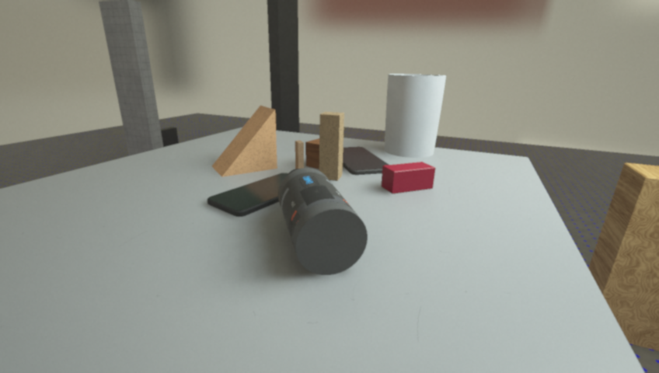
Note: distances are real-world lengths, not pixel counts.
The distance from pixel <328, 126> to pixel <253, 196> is 152 mm.
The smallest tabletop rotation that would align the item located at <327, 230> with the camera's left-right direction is 75°.
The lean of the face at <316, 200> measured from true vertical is 75°.
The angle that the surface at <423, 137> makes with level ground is 88°.
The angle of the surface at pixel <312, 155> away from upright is 0°.
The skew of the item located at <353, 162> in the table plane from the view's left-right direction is 75°.
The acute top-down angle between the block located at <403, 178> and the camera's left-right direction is 21°.
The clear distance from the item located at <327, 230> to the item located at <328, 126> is 89 mm.
